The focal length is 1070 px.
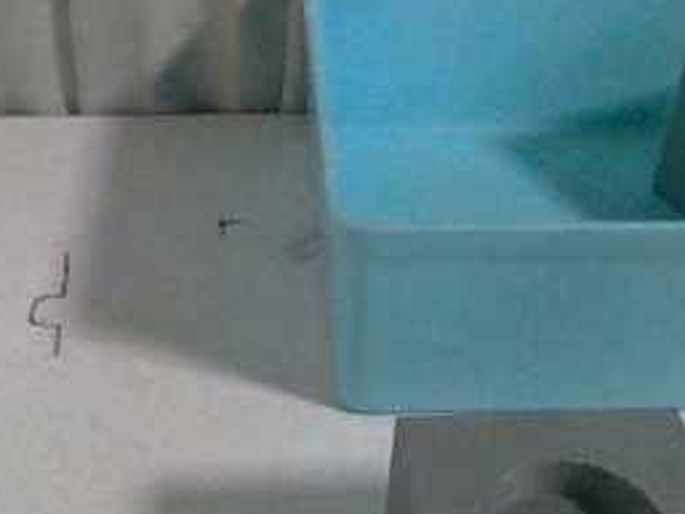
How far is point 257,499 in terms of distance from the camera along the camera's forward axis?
0.414 meters

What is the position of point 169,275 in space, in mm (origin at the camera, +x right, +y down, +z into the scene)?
(-84, 8, 513)

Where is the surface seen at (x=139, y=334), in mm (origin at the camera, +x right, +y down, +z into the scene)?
(-91, 34, 479)

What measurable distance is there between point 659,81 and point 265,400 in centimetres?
31.3

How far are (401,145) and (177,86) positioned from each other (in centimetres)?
13.5

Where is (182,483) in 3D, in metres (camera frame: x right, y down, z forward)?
(-0.062, 0.086, 0.418)

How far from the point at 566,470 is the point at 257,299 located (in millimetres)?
205

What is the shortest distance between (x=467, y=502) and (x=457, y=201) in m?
0.272

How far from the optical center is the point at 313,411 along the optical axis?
1.478 feet

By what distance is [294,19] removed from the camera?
1.911 ft

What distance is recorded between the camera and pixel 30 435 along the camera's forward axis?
0.431 m

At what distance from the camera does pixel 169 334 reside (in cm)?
48.0

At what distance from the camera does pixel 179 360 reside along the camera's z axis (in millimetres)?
469

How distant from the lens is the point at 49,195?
0.554 m

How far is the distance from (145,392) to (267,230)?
12.3cm

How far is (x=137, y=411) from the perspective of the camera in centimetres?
44.4

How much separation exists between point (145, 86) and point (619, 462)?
377mm

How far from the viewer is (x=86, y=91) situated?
0.609m
